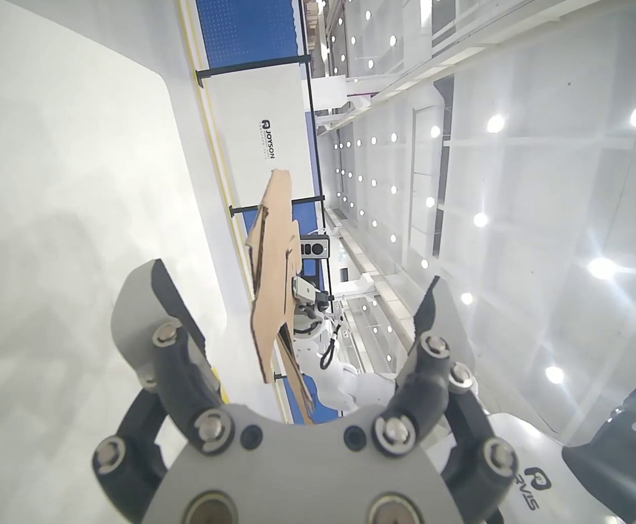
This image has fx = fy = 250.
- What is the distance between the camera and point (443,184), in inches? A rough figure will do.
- Roughly 197 inches.
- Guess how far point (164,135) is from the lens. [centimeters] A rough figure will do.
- Roughly 43 centimeters.
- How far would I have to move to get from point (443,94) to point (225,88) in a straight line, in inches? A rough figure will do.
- Roughly 163 inches.
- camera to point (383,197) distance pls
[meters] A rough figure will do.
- Roughly 6.82 meters.
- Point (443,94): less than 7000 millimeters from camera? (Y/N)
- Y.
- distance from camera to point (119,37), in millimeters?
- Roughly 1169 millimeters.
